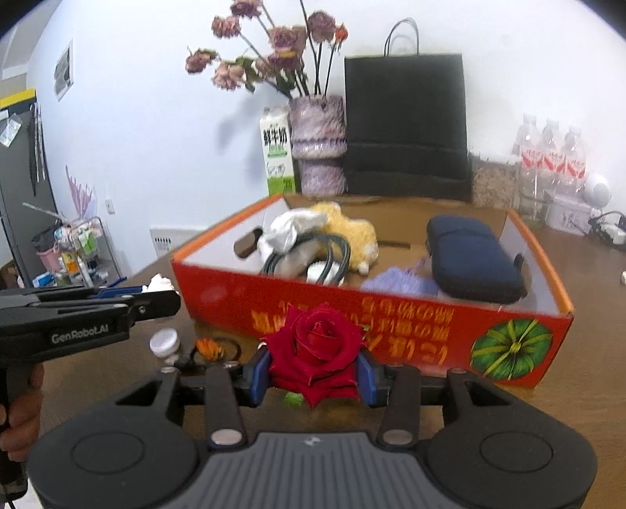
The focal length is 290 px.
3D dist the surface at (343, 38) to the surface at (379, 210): 0.33 metres
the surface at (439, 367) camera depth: 0.19 metres
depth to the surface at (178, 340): 0.25 metres
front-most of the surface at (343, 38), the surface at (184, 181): The surface at (343, 38)
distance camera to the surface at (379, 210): 0.38 metres
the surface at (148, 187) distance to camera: 1.07 metres
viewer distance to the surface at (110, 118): 0.97 metres
